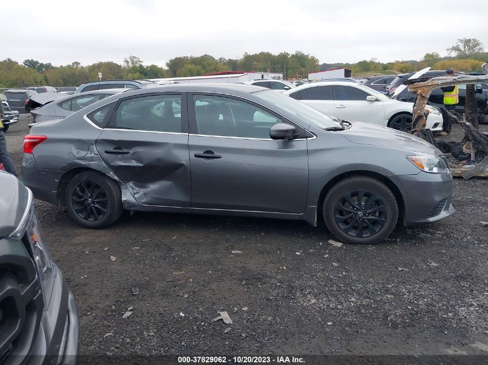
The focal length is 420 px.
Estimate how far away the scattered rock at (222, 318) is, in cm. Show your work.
Edge pixels: (212, 319), (232, 323)
Physical span ~ 15.4 cm
Apparent span = sqrt((232 - 212)**2 + (323 - 319)**2) = 20 px
Depth = focal length * physical span / apparent span = 420 * 15.4 / 20 = 323.4 cm
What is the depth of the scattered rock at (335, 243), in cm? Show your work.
Edge pixels: (327, 241), (341, 246)
Physical span ~ 16.1 cm
Apparent span = sqrt((341 - 327)**2 + (246 - 241)**2) = 15 px
Depth = focal length * physical span / apparent span = 420 * 16.1 / 15 = 450.8 cm
